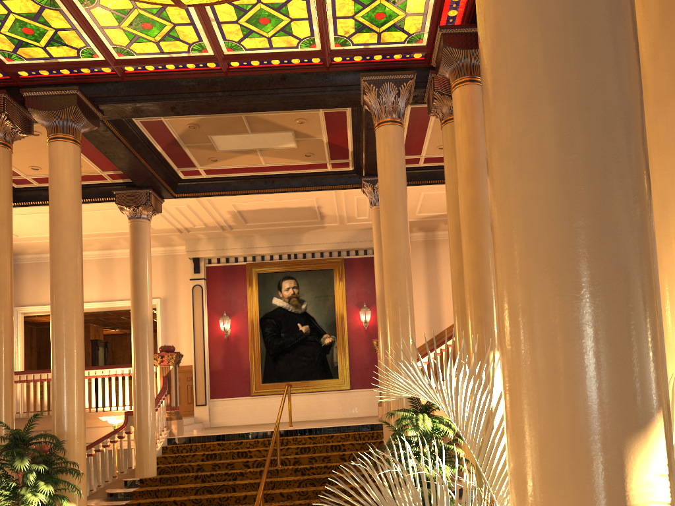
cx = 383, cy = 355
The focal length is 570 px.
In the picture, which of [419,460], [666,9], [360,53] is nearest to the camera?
[666,9]

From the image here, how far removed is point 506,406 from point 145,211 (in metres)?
10.1

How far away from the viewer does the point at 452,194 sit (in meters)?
6.95

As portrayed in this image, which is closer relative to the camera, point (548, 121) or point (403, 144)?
point (548, 121)

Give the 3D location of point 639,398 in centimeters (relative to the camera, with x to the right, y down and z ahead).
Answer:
(50, 8, 112)

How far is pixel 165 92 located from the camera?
7.11m

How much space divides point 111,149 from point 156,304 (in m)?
7.08

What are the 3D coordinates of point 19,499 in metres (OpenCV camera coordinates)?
(-3.65, 1.45, 5.79)

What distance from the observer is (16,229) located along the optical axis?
507 inches

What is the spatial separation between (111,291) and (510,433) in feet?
51.6

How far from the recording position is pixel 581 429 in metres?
1.12

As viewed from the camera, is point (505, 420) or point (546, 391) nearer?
point (546, 391)

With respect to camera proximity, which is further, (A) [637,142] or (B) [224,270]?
(B) [224,270]

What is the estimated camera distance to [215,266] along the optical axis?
14.9 meters

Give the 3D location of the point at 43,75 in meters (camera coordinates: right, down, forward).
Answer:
(-4.13, -3.37, 6.91)

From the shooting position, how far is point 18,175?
32.0ft

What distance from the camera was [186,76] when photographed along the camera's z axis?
23.1ft

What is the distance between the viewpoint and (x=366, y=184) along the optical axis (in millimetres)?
10045

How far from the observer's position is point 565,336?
1143mm

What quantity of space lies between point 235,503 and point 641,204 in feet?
28.8

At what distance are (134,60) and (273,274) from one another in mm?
8314

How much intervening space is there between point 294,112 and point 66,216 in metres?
3.38

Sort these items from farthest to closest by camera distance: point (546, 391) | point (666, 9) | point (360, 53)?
point (360, 53)
point (666, 9)
point (546, 391)
